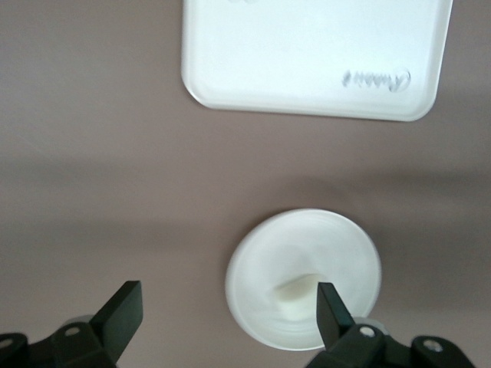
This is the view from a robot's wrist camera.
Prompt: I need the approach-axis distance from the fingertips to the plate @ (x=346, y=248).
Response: Still 229 mm.

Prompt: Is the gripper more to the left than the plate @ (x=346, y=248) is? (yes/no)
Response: Yes.

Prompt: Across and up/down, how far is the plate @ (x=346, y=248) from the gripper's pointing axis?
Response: Shift 141 mm right and 39 mm down.

